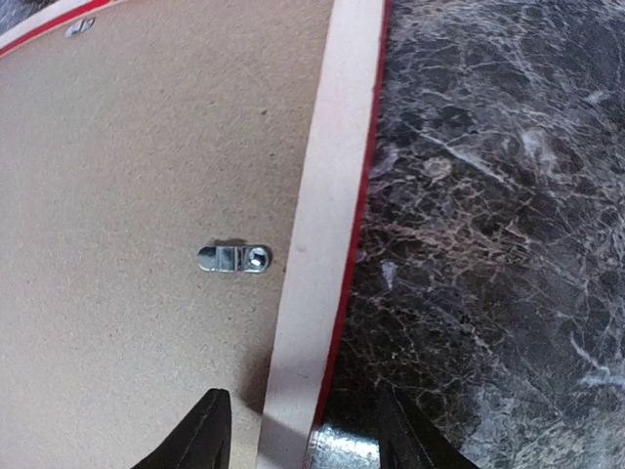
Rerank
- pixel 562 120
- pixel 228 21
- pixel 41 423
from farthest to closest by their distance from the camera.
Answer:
1. pixel 41 423
2. pixel 228 21
3. pixel 562 120

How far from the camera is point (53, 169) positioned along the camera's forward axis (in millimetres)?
132

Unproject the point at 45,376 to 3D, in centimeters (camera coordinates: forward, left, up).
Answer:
(13.2, 14.0, -7.7)

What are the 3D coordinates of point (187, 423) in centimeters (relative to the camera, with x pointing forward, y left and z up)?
(6.9, 2.8, -4.6)

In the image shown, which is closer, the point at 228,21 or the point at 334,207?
the point at 334,207

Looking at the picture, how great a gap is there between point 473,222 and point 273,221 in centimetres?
6.2

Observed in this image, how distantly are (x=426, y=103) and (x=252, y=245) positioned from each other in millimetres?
73

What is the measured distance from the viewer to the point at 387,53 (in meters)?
0.103

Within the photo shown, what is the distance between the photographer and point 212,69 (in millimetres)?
108

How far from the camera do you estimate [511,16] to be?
0.090m

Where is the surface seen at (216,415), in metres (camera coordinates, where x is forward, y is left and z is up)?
(0.076, 0.023, -0.046)

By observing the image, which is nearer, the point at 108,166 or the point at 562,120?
the point at 562,120

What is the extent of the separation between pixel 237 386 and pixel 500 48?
0.149 metres

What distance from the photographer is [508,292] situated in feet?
0.299

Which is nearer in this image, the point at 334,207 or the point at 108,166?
the point at 334,207

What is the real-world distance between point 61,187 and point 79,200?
1.9 cm

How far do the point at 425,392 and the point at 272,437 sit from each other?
2.01 inches

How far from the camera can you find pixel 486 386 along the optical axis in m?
0.091

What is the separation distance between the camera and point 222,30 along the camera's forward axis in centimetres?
10.9

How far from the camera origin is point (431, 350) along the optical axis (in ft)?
0.318

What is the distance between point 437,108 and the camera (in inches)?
3.88

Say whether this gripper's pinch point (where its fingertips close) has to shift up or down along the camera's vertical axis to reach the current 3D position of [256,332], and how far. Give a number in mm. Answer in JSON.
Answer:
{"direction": "up", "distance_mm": 22}

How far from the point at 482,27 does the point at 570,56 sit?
0.036 metres

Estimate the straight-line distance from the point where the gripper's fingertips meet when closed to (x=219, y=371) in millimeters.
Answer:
31

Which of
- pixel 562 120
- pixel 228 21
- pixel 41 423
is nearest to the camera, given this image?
pixel 562 120

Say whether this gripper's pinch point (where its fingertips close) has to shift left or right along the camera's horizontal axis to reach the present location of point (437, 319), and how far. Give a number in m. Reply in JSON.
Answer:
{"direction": "right", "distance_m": 0.042}

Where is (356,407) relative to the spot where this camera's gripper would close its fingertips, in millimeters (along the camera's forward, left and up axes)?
(9, -18, -7)
